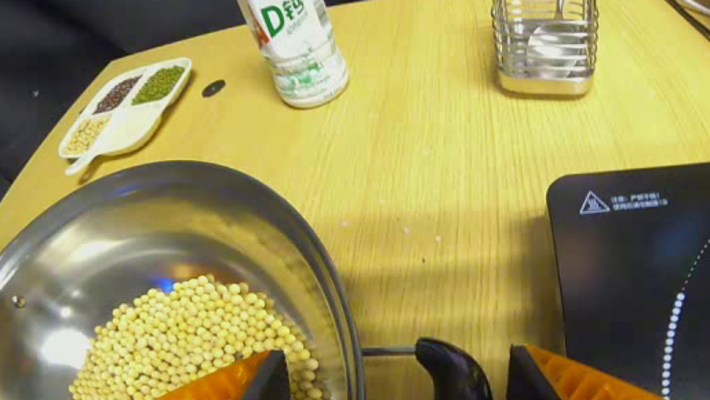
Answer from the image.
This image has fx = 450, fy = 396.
Quick check: how far is pixel (531, 396) from pixel (514, 184)?
[A] 17.3 cm [B] 10.3 cm [C] 28.9 cm
Answer: A
How far away does pixel (286, 128) sit from the point where this was shot?
[A] 24.3 cm [B] 36.4 cm
Answer: B
Which of pixel (531, 396) and pixel (488, 116) is at the greater distance from the camera?
[A] pixel (531, 396) [B] pixel (488, 116)
Answer: B
Which one is farther, camera-wise: pixel (334, 122) or pixel (629, 397)?
[A] pixel (334, 122) [B] pixel (629, 397)
Answer: A
Is the distance from the camera to pixel (514, 184) greater than the distance to pixel (654, 168)?
[A] Yes [B] No
Answer: A
Estimate, in the real 3D scene, the distance from pixel (654, 168) to pixel (334, 122).
[A] 24.3 cm [B] 12.8 cm
Answer: A
Could you work out the distance between pixel (286, 128) and pixel (629, 397)?
[A] 32.7 cm [B] 306.4 cm [C] 69.0 cm [D] 145.4 cm
Answer: A
